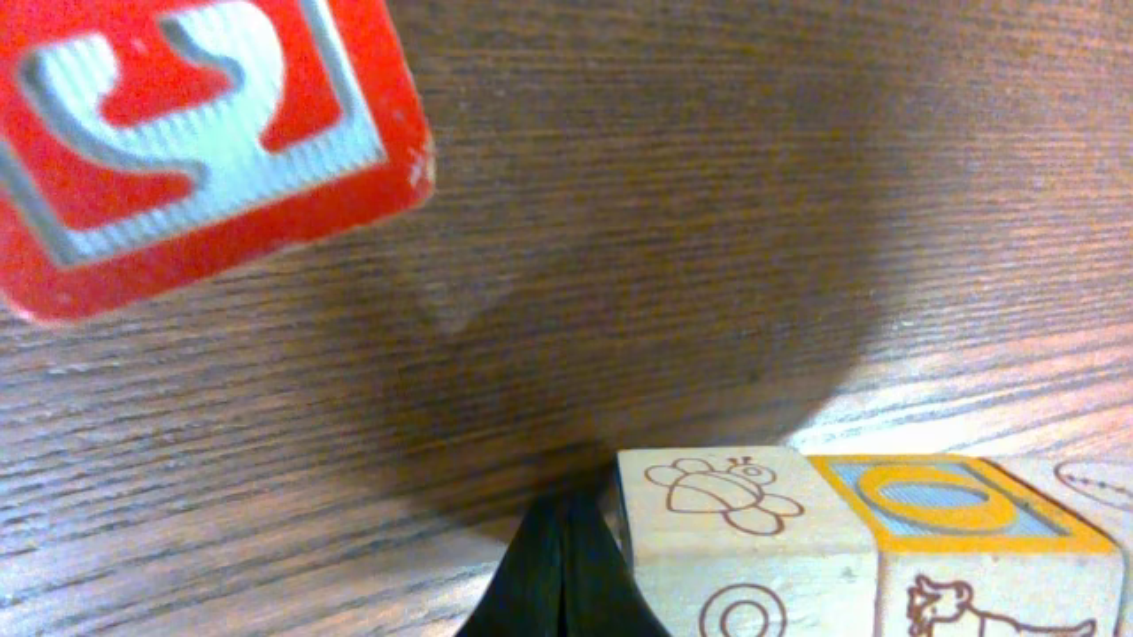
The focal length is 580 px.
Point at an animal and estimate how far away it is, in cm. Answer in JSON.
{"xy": [726, 492], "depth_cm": 8.3}
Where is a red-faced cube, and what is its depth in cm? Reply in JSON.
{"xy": [215, 126], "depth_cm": 3.9}
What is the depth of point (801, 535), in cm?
7.3
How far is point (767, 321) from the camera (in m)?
0.11
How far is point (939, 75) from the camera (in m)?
0.11
